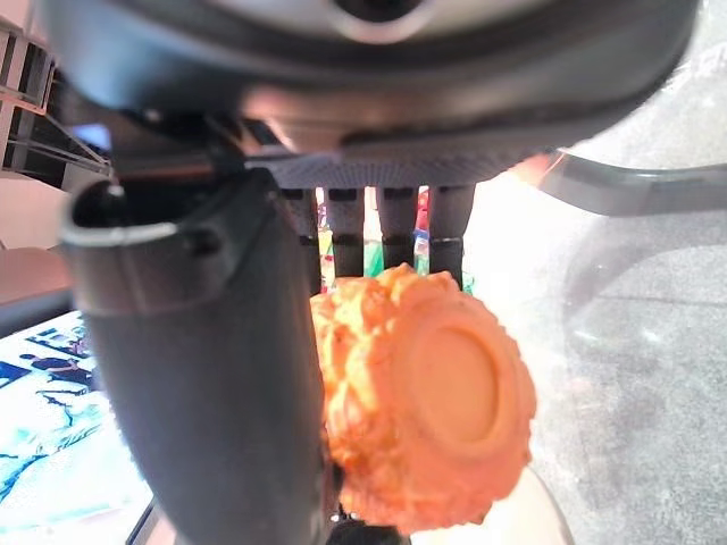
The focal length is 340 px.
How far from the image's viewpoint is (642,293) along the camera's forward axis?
0.516 m

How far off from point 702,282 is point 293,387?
60.8 cm

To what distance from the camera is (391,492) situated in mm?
82

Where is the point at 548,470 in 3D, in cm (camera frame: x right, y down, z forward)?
(31.8, 31.7, 57.9)

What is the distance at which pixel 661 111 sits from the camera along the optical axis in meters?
0.563

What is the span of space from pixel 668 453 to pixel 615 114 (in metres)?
0.575

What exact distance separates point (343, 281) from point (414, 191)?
0.045 meters

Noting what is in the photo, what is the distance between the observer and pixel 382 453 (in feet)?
0.275

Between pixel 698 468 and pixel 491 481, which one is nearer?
pixel 491 481

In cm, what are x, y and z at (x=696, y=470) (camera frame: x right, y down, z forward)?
(40.5, 22.4, 39.9)

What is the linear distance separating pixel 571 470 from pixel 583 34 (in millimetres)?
673

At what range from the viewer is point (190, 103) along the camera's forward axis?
1.84 inches

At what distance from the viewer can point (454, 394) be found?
0.316 ft

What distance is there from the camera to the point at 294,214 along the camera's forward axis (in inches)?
4.88

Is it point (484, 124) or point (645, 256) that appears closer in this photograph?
point (484, 124)

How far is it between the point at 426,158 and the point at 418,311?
0.161ft

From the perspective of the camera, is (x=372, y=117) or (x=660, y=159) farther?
(x=660, y=159)

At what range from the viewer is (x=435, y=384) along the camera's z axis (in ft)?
0.310

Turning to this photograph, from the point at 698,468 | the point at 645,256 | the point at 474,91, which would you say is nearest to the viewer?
the point at 474,91

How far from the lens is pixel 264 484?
0.199ft

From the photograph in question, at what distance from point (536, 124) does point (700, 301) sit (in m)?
0.580

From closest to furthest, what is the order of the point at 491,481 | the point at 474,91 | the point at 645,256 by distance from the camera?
1. the point at 474,91
2. the point at 491,481
3. the point at 645,256

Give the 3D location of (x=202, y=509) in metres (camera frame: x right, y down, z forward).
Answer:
(-0.028, 0.039, 0.059)
